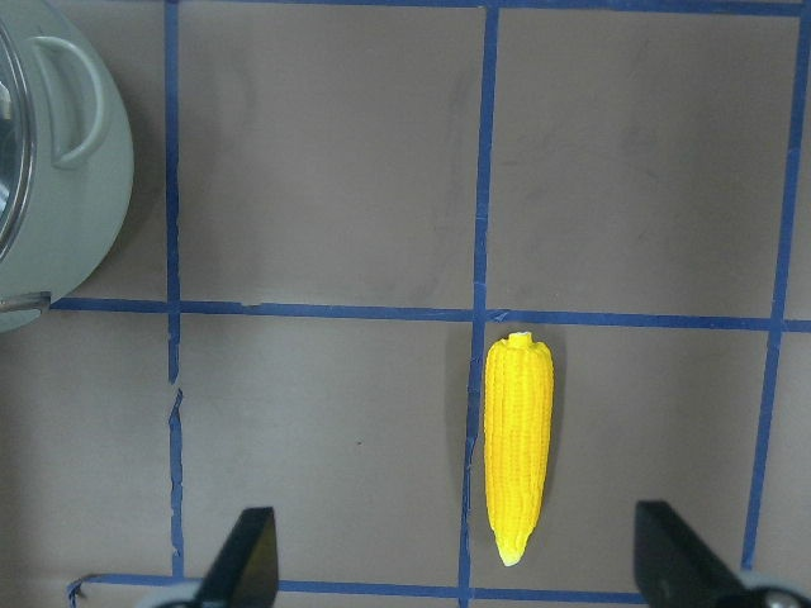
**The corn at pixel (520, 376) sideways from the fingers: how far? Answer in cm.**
6.7 cm right.

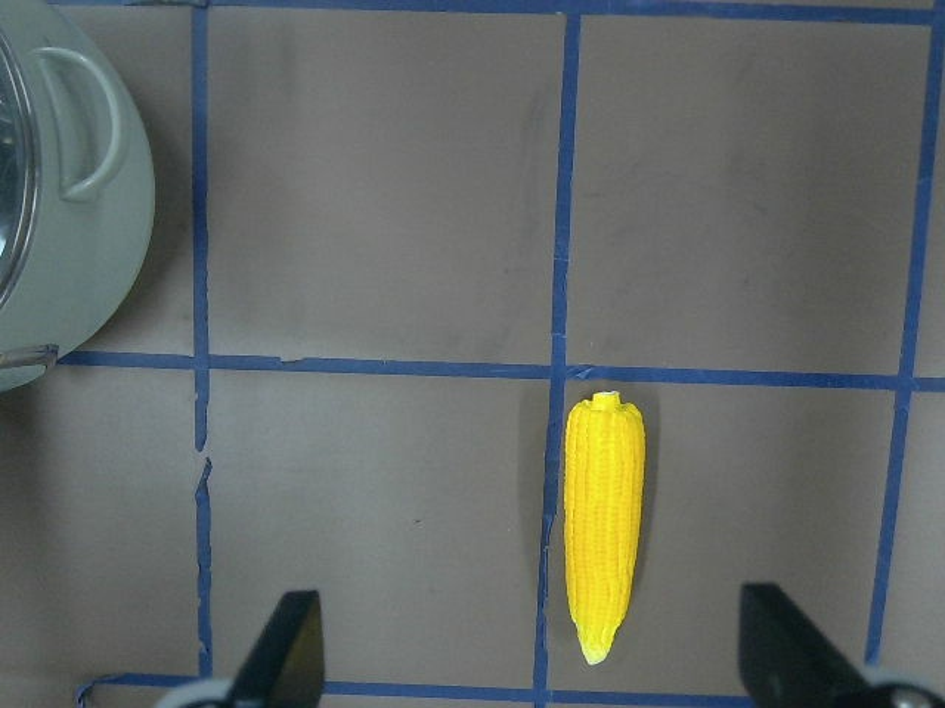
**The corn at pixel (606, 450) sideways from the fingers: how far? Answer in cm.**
6.6 cm right.

